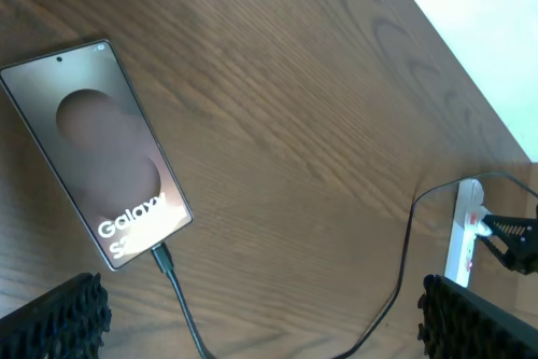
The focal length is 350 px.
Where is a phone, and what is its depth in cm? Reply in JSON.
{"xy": [68, 87], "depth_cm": 24.6}
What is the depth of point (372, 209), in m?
0.502
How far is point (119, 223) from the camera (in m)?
0.268
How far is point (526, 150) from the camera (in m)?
0.973
